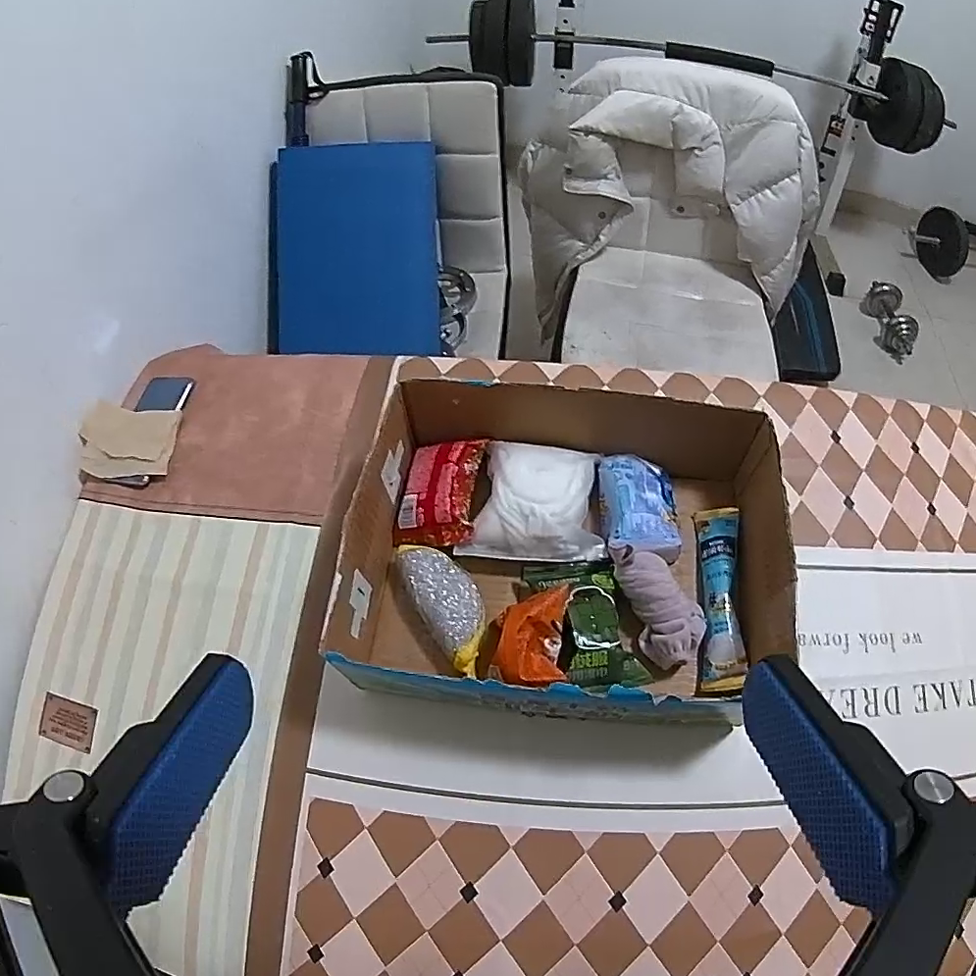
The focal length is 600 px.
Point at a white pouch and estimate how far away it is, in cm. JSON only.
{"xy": [537, 513], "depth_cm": 49.9}
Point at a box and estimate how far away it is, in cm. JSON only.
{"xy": [716, 451], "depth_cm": 53.3}
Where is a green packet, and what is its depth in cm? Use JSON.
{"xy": [596, 659], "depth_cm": 44.0}
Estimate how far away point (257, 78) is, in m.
0.793
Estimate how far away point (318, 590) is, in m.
0.533
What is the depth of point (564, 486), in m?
0.513
